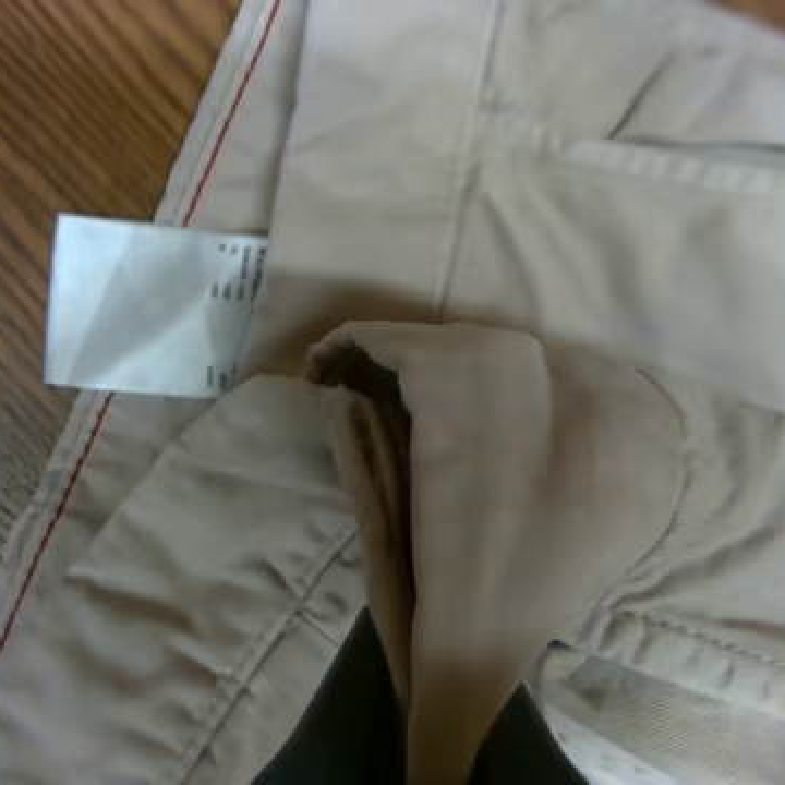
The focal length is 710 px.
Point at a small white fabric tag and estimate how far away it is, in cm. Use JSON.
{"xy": [155, 284], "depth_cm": 15.3}
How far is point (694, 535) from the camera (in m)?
0.186
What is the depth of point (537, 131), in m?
0.169
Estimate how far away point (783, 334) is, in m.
0.190
